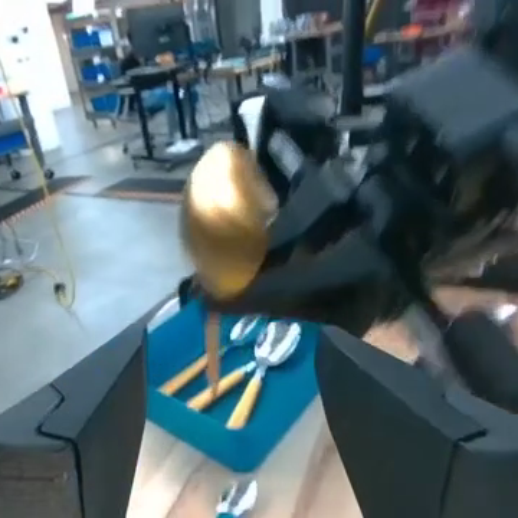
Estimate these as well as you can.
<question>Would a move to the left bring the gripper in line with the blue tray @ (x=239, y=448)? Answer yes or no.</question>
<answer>No</answer>
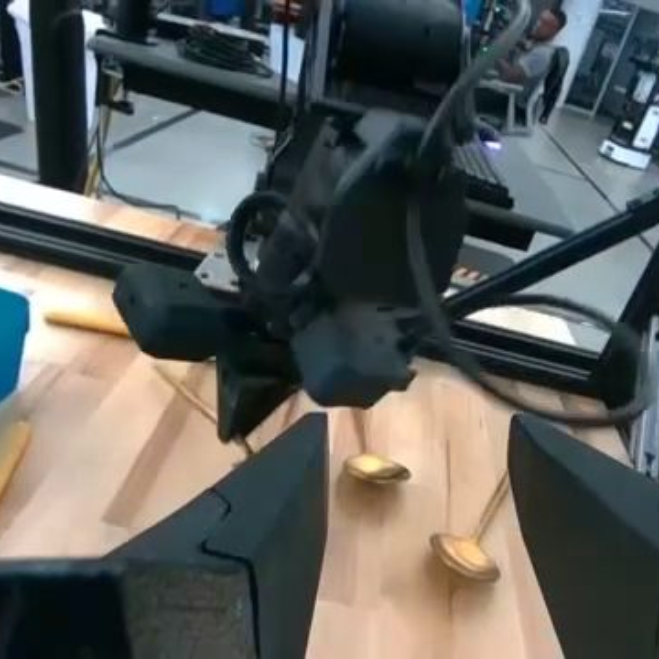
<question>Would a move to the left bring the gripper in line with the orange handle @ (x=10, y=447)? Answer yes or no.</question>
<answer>Yes</answer>
